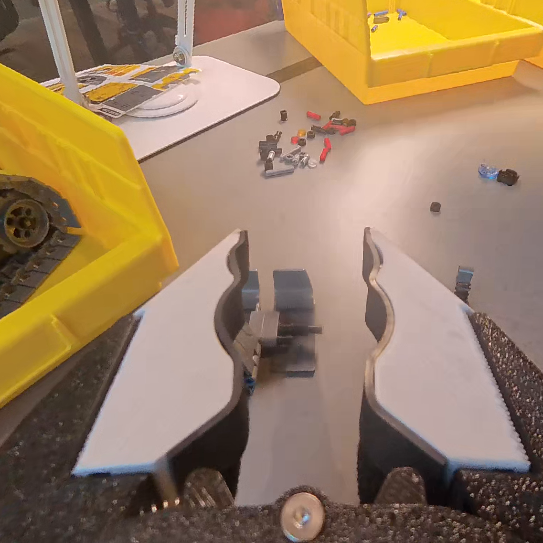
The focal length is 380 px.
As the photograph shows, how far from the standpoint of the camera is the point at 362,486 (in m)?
0.163

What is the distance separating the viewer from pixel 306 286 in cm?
21.9

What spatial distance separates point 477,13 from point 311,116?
0.262 meters

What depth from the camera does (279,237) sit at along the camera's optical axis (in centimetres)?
27.5

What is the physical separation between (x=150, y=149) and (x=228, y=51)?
25.0 centimetres

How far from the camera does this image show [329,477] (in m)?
0.167

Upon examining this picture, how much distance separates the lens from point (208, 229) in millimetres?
287

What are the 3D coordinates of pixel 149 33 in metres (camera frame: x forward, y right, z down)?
(2.270, -0.665, -1.343)

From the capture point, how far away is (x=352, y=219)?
27.9cm

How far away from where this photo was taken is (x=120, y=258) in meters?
0.200

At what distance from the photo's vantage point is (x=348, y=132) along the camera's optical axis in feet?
1.175

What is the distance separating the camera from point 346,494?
0.162m

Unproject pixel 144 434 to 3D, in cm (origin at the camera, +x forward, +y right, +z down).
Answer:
(6.9, -2.1, 2.8)

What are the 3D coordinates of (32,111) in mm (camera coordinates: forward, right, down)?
(239, -134, -92)
